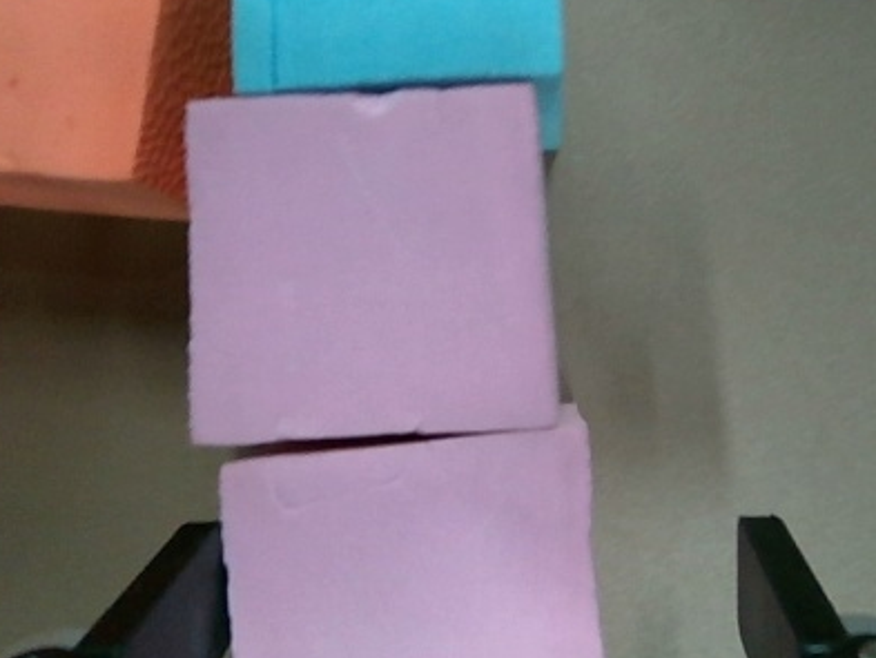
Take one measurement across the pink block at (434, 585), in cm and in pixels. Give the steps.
Physical size ≈ 5.7 cm
Opposite edges: (227, 596), (592, 578)
Size in the image = √((592 − 227)² + (596 − 578)²) = 365 px
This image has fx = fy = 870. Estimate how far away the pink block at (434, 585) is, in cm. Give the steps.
Distance = focal length × physical size ÷ size in the image = 870 × 5.7 ÷ 365 = 13.6 cm
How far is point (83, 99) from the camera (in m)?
0.151
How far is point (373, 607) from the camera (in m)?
0.134
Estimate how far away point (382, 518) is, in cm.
13.6
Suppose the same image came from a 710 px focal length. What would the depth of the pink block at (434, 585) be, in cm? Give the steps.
Distance = focal length × physical size ÷ size in the image = 710 × 5.7 ÷ 365 = 11.1 cm
